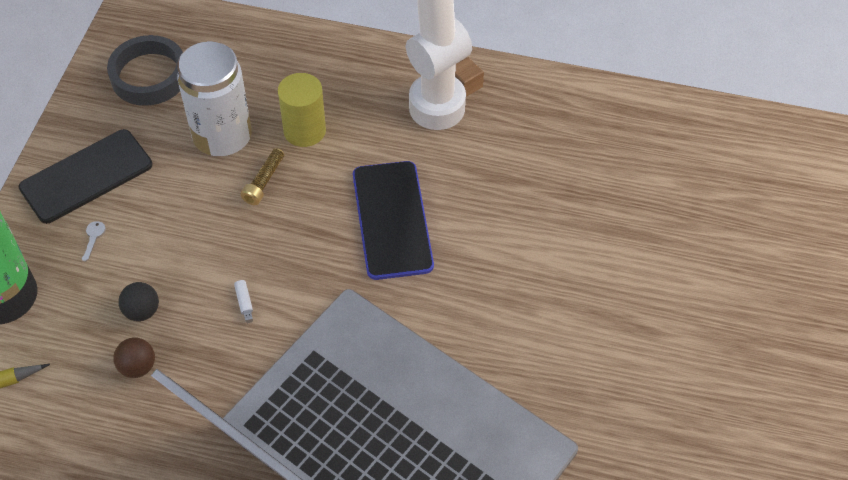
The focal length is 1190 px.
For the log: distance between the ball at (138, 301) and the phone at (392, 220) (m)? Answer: About 0.30 m
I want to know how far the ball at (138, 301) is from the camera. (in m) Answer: About 1.27 m
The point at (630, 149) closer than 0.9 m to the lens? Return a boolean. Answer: False
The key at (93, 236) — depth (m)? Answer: About 1.36 m
